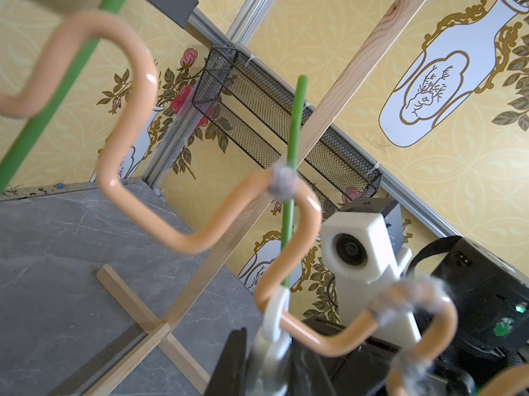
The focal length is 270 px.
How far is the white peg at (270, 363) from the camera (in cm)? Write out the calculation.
Actual size ≈ 1.2 cm
Endpoints: (247, 364), (289, 363)
Apparent size = √((289 − 247)² + (364 − 363)²) = 42 px
Distance from the camera = focal length × actual size ÷ apparent size = 270 × 1.2 ÷ 42 = 7.7 cm
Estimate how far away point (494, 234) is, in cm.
56.7
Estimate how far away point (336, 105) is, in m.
0.294
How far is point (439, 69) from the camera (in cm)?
56.6
